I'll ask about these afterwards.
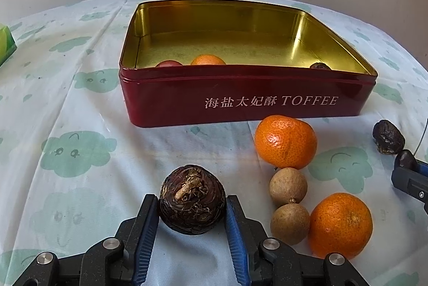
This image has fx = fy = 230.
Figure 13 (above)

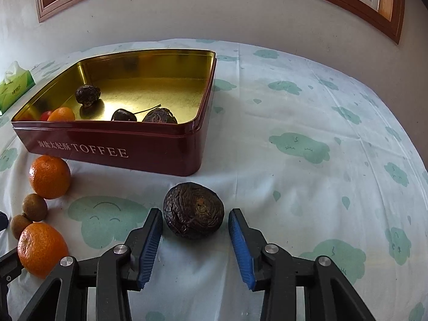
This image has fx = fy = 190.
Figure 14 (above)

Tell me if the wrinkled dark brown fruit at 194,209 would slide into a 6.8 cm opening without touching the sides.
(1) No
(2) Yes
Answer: (2)
